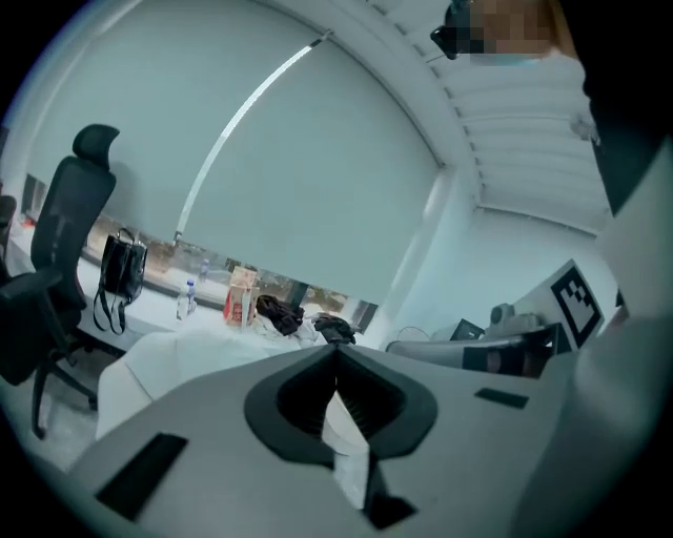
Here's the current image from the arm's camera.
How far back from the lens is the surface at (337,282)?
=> 1.252 m
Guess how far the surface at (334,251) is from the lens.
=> 1.165 m
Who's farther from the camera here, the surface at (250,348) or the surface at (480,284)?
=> The surface at (480,284)
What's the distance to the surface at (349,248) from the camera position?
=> 1.222 m
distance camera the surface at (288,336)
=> 1.079 m
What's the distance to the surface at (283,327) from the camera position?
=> 0.964 m
